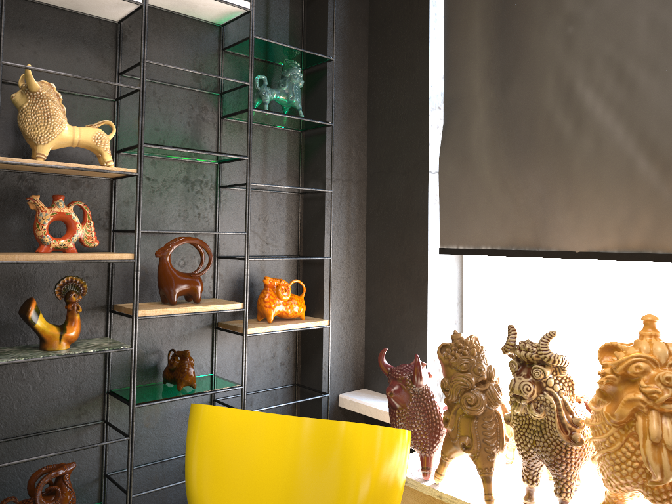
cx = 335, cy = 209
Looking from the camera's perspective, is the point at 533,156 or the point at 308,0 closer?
the point at 533,156

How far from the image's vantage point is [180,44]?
2.69 meters

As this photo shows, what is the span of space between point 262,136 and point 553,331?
1.79 metres

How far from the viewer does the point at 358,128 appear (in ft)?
10.4

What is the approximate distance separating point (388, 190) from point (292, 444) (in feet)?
5.60

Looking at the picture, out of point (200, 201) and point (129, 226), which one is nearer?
point (129, 226)

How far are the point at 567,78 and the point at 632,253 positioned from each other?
0.73 m

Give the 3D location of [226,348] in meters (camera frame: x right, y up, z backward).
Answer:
(-0.53, -0.67, -2.80)

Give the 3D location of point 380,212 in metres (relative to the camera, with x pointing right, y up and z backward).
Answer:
(0.24, -0.01, -3.11)

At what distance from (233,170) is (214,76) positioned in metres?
0.53

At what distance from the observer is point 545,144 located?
2374 mm

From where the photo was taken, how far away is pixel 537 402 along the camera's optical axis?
67.0 inches

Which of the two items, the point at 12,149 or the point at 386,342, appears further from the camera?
the point at 386,342

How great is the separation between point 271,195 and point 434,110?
937 mm

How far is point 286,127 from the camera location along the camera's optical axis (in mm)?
3052

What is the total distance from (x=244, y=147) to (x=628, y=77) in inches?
67.8

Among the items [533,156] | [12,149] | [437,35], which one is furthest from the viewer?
[437,35]

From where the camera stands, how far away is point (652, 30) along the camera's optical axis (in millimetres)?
2111

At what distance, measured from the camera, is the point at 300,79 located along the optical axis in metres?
2.93

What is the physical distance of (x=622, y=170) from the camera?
2152 millimetres

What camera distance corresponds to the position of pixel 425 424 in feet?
6.64

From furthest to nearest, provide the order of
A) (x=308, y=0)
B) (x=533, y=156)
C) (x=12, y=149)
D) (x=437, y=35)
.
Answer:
(x=308, y=0)
(x=437, y=35)
(x=533, y=156)
(x=12, y=149)

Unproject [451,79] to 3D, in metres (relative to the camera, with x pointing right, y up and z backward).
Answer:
(0.56, 0.63, -2.79)
